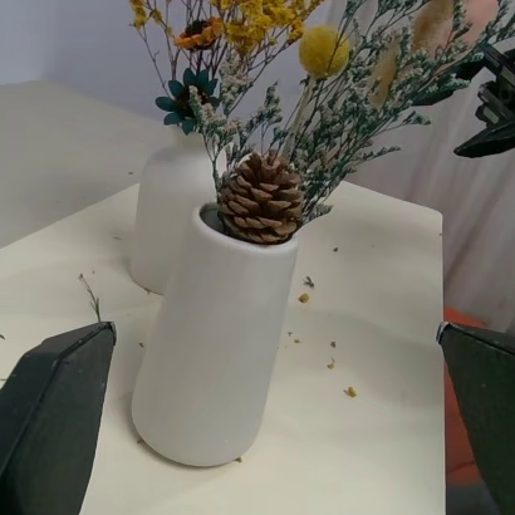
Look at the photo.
Guess how far the pine cone is from the lens. Round it.
0.21 m
For the pine cone, is its width over 0.059 m?
No
